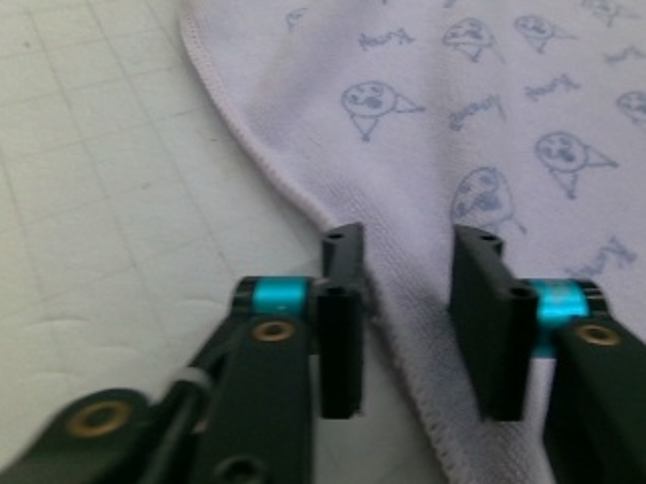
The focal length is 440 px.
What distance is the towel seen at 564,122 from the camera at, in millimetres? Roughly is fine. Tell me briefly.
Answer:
Approximately 157mm.
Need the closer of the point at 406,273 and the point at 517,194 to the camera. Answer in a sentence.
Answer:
That's the point at 406,273.
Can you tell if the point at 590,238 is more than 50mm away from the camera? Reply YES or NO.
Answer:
YES.
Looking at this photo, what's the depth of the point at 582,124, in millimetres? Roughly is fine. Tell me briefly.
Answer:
Roughly 157mm from the viewpoint.
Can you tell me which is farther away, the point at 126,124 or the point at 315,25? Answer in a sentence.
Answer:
My answer is the point at 315,25.
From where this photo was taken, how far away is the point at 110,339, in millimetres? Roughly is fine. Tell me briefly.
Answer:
Approximately 102mm.
